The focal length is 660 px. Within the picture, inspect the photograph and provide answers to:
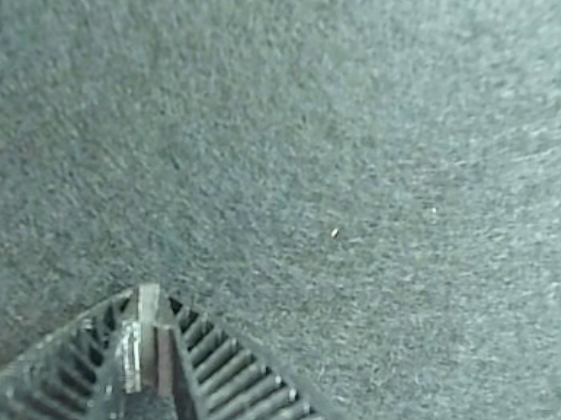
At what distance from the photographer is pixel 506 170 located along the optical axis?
0.130m

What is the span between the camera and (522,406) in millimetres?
142

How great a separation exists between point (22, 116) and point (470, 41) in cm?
8.0

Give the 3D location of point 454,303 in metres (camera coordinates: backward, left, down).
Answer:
(-0.134, -0.034, 0.018)

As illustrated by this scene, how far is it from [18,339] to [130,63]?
54 millimetres

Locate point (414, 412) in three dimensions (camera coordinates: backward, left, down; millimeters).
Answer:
(-137, -27, 40)

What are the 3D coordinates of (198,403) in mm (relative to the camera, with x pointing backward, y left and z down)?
(-95, 12, 28)

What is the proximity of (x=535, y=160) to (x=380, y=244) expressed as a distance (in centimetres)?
3.3

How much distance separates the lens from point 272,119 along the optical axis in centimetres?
11.8

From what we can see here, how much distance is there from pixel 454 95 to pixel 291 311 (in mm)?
50

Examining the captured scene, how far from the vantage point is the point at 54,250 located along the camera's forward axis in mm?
115

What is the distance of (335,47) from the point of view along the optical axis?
0.118 m

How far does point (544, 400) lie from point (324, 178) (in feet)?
0.219

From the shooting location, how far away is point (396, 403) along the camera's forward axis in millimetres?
136

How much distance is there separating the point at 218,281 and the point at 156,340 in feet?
0.054

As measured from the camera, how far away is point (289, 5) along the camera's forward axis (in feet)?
0.378

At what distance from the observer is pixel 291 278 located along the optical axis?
0.412 feet

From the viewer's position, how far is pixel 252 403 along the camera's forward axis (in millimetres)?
94

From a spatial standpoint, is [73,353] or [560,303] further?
[560,303]
